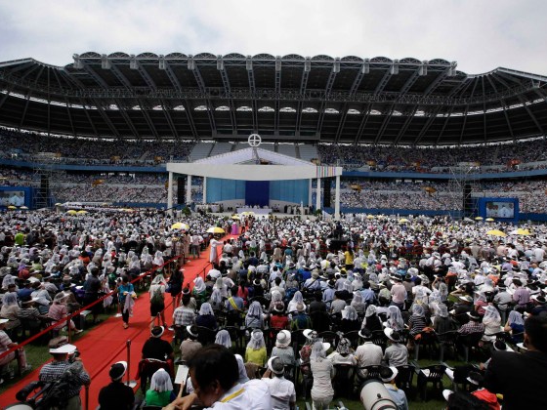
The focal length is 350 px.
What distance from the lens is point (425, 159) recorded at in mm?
64698

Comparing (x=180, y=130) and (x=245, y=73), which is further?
(x=180, y=130)

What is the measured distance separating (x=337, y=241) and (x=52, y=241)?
15.1m

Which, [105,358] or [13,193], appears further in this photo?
[13,193]

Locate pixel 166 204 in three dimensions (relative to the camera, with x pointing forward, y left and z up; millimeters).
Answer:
(54207, 16604, 74)

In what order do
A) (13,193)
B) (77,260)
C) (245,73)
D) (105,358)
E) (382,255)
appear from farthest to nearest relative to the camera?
1. (245,73)
2. (13,193)
3. (382,255)
4. (77,260)
5. (105,358)

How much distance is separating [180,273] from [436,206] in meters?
54.1

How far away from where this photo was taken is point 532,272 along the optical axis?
42.9 ft

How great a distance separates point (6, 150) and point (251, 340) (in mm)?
66701

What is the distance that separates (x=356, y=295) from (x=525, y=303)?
186 inches

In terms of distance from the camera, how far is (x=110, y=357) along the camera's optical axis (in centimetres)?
784

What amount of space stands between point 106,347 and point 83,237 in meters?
11.1

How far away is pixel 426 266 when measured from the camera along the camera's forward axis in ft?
48.0

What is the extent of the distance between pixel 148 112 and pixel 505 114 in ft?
193

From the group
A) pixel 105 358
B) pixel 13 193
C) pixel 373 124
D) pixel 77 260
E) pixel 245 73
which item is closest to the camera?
pixel 105 358

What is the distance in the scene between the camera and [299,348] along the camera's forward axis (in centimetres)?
750

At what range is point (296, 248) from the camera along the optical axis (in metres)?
16.9

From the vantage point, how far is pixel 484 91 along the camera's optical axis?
52540 millimetres

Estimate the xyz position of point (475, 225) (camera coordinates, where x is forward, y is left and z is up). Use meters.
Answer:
(34.98, -20.38, -2.02)

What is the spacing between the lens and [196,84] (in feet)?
174

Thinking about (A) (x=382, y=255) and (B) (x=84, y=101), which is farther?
(B) (x=84, y=101)

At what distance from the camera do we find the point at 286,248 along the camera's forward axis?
16839mm

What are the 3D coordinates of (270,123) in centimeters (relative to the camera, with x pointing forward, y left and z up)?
(6379, 62, 1494)
